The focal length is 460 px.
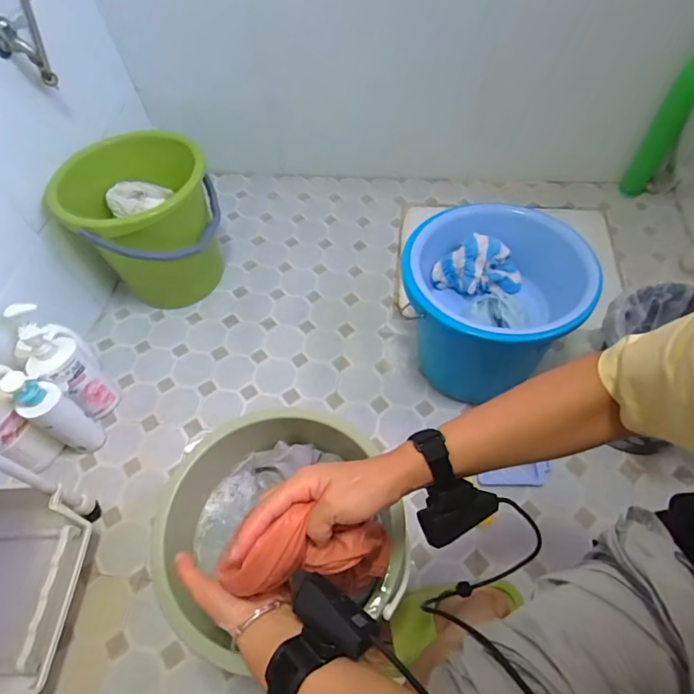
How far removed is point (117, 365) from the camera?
106.7cm

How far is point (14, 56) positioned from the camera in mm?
857

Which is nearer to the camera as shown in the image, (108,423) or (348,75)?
(108,423)

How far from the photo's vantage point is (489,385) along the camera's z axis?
97.9 cm

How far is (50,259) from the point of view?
1.035 metres

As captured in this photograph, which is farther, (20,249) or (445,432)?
(20,249)

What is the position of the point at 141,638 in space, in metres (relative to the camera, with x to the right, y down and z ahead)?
(-0.341, 0.484, 0.757)

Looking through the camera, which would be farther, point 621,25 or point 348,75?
point 348,75

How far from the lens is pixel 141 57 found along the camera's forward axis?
4.005 feet

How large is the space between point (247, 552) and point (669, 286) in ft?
2.686

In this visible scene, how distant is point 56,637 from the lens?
72.0 cm

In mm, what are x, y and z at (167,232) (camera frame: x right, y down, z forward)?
(-380, -243, 967)

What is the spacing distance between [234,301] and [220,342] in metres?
0.131

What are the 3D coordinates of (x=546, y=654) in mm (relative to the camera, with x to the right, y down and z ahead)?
(154, 237, 352)

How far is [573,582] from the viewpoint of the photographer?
1.313ft

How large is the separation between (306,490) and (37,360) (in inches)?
28.40

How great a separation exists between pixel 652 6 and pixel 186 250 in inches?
48.17

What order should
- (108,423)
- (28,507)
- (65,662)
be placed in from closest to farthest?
1. (65,662)
2. (28,507)
3. (108,423)

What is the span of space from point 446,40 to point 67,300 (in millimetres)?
1175

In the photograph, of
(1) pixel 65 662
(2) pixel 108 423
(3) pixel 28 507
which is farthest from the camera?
(2) pixel 108 423

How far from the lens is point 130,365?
107.7 centimetres

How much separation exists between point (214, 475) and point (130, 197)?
722mm

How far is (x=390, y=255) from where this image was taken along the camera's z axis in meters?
1.235
